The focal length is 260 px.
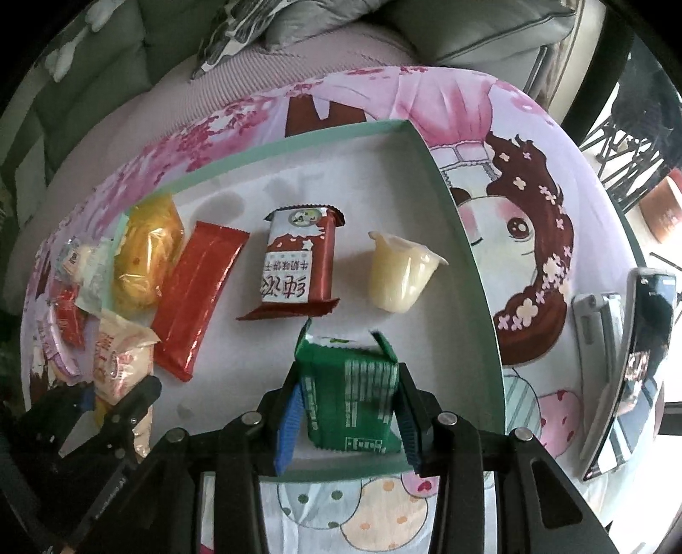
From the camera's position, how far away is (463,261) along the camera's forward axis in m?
0.14

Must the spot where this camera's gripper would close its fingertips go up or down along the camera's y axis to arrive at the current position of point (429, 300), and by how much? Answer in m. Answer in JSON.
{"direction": "up", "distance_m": 0.037}

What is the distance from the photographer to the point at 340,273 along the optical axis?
17.1 centimetres

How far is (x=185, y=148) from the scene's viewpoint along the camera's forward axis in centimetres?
24.1

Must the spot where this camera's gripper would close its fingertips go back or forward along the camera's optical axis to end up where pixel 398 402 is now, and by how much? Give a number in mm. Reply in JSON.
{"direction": "back", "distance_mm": 30}

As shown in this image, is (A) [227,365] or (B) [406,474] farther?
(A) [227,365]

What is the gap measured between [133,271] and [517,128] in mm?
379

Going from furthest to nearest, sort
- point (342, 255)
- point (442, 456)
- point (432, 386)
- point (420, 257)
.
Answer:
1. point (342, 255)
2. point (432, 386)
3. point (420, 257)
4. point (442, 456)

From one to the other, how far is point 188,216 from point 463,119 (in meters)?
0.28

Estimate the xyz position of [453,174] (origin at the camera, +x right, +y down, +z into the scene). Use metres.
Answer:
(0.087, -0.102, 0.181)

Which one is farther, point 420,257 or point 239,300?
point 239,300

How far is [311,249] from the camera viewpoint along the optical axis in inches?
5.89

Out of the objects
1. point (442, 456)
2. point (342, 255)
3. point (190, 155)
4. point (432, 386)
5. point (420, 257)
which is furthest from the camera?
point (190, 155)

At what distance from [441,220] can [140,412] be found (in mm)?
235

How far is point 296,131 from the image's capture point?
215 mm

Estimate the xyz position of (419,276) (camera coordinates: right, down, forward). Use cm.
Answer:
(3.8, -1.3, 13.2)

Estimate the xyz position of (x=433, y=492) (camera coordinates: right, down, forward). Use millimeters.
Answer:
(55, 120, 125)

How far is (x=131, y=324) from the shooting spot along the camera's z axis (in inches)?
5.35

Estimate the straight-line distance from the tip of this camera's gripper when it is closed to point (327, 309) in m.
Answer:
0.04

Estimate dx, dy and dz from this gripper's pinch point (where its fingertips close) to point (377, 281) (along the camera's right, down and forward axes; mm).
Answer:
(16, -47, 11)

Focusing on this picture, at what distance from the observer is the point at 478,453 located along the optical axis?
59 mm

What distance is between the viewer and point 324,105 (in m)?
0.22

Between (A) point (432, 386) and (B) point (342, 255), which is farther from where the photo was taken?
(B) point (342, 255)

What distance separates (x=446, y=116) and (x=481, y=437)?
0.27 meters

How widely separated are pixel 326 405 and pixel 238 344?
0.09 m

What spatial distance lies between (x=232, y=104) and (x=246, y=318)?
1.012ft

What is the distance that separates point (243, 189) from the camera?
202 millimetres
